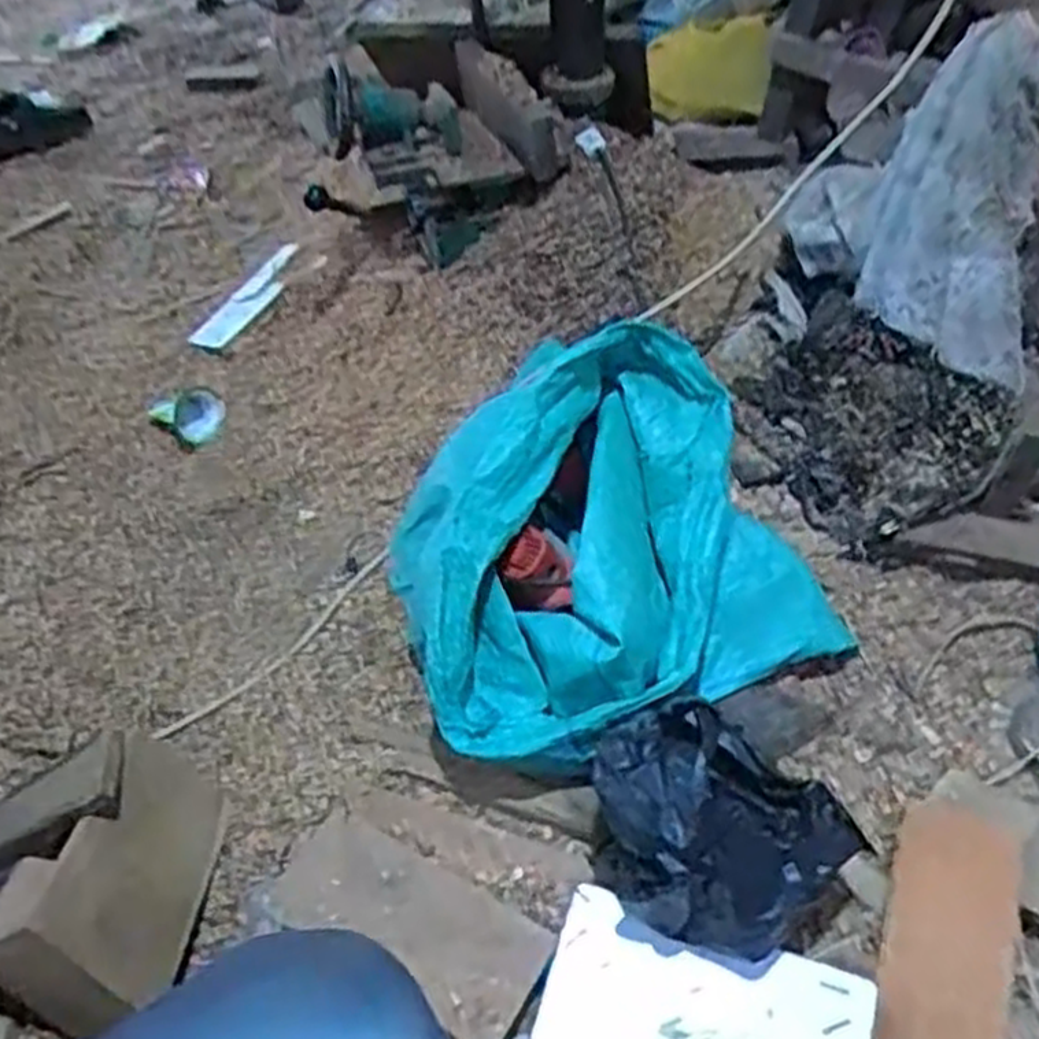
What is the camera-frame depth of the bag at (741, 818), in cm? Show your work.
Opposite edges: (596, 746), (835, 913)
True size across the line of sight ≈ 21.7 cm
Apparent size = √((835 − 596)² + (913 − 746)²) = 292 px
Focal length ≈ 1030 px
Distance = focal length × true size ÷ apparent size = 1030 × 21.7 ÷ 292 = 76.5 cm
